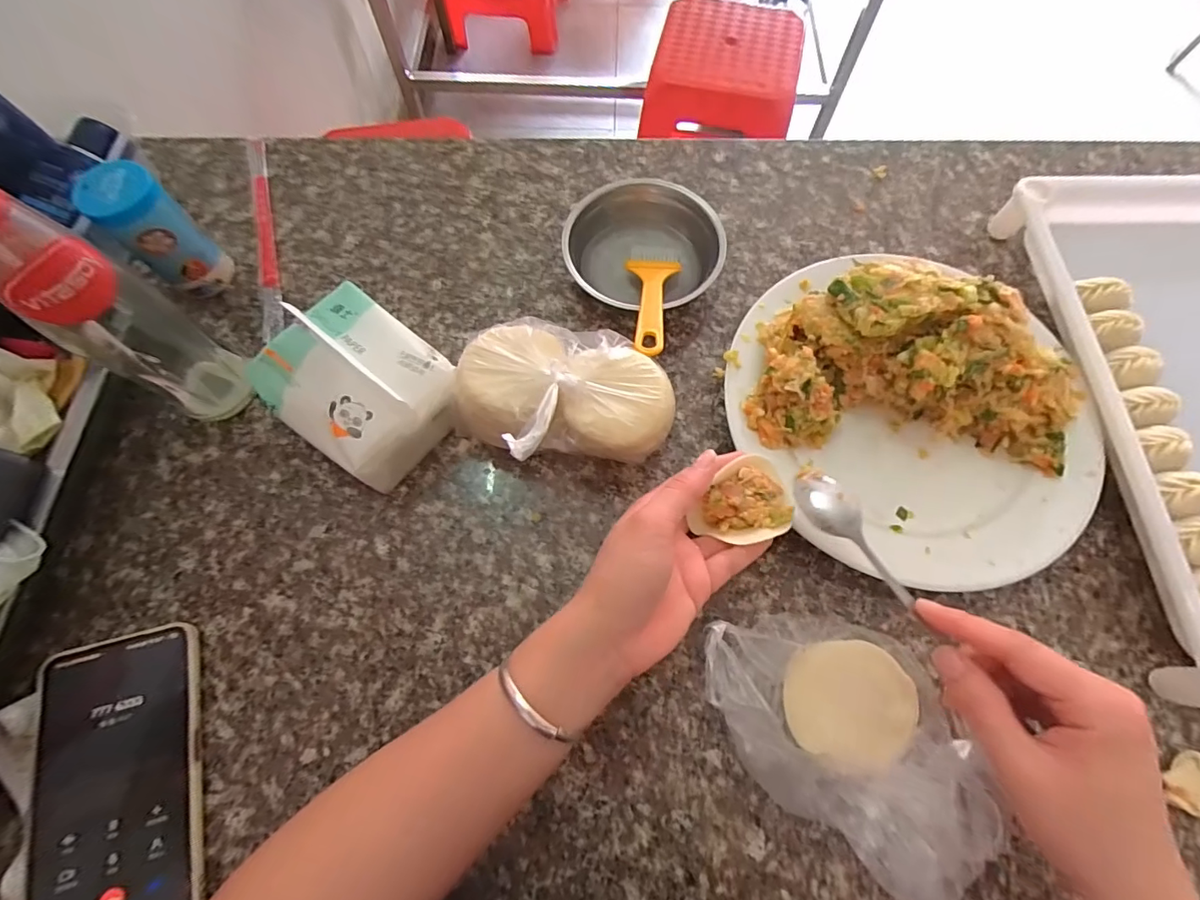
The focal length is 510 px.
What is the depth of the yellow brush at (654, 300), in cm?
37.4
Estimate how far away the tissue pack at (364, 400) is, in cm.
34.8
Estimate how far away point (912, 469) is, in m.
0.286
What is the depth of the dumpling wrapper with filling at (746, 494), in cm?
31.9
